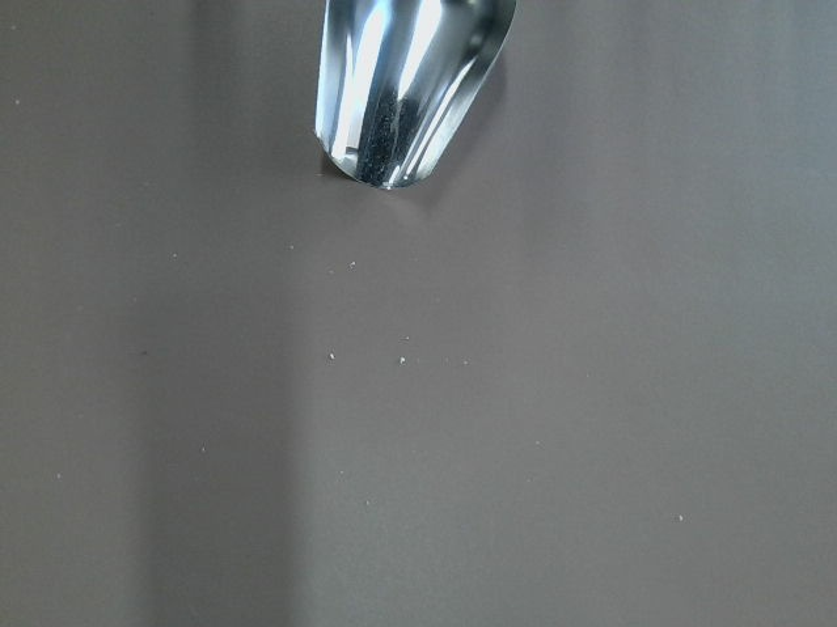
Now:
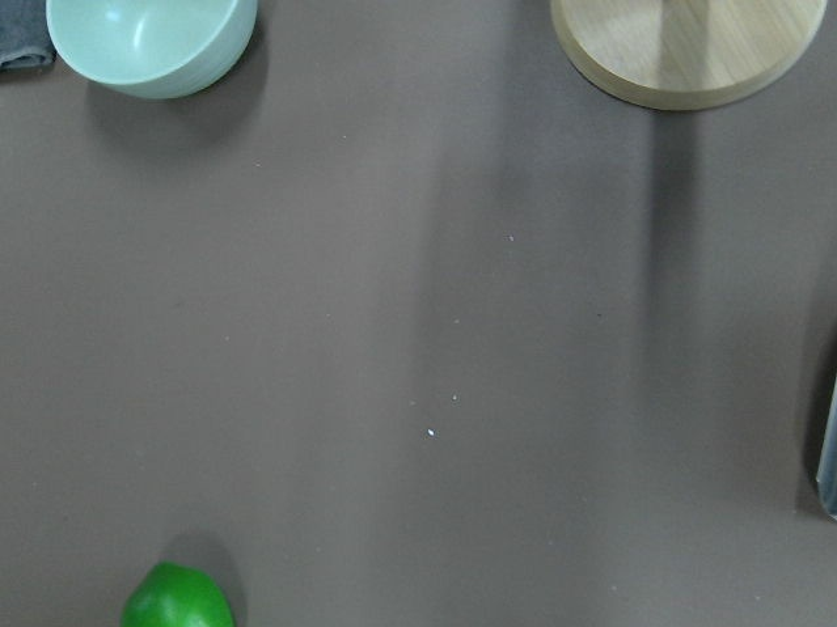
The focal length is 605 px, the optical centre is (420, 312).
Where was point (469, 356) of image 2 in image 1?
[28, 63]
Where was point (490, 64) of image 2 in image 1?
out of view
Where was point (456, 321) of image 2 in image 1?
[12, 29]
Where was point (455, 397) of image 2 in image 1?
[18, 104]
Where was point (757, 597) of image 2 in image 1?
[293, 249]
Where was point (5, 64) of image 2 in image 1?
out of view
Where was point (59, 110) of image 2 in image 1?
out of view
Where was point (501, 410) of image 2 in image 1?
[63, 112]
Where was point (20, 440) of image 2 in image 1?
out of view
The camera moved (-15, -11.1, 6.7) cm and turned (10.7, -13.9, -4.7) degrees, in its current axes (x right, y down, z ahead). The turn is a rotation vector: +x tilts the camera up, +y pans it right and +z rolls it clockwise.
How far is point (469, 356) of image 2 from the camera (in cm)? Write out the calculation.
In image 1: (28, 63)
Lens distortion: small
With the camera's turn undone = (28, 63) rotated by (-10.7, 13.9, 4.7) degrees = (239, 186)
Shift in x = 239 - 469 = -230 px
Pixels from centre = 239 - 420 = -181 px
Depth = (focal length * move right - pixels from centre * move ahead) / shift = (605 * (-15) - (-181) * 6.7) / (-230) = (-9075 - (-1212.7)) / (-230) = -7862.3 / (-230) = 34.2 cm
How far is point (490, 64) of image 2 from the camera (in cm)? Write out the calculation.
In image 1: out of view, so can't triangulate
Estimated depth ~ 37.0 cm
